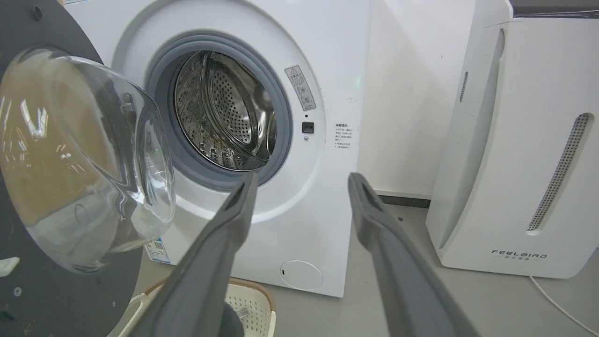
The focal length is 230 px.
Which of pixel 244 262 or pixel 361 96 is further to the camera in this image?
pixel 244 262

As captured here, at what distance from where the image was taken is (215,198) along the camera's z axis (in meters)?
0.56

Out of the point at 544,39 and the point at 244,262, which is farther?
the point at 244,262

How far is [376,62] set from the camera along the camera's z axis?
804 millimetres

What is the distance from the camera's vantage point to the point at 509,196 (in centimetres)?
54.3

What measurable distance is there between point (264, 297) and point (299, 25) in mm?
518

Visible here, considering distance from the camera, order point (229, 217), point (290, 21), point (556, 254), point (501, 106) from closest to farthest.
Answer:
point (229, 217), point (290, 21), point (501, 106), point (556, 254)

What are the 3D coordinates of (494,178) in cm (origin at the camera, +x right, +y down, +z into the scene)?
(46.3, 2.9, 53.3)

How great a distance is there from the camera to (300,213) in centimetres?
50.8

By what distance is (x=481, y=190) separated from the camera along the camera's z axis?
0.56 m

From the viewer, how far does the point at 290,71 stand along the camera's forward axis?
0.41m

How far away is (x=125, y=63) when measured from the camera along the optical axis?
47.0cm

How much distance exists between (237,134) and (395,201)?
0.72 meters

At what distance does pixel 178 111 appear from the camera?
1.920 ft

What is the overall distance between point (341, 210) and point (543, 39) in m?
0.51

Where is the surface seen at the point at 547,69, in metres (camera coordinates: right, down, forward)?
(0.493, -0.190, 0.431)

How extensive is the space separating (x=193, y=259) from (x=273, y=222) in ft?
1.57

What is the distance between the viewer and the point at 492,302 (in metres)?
0.60

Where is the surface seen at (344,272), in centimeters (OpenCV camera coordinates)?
(11.2, 25.9, 55.9)

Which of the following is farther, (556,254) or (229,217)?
(556,254)

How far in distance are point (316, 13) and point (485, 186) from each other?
1.804 ft

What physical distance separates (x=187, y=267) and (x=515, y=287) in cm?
92.1

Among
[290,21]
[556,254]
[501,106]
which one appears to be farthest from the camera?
[556,254]
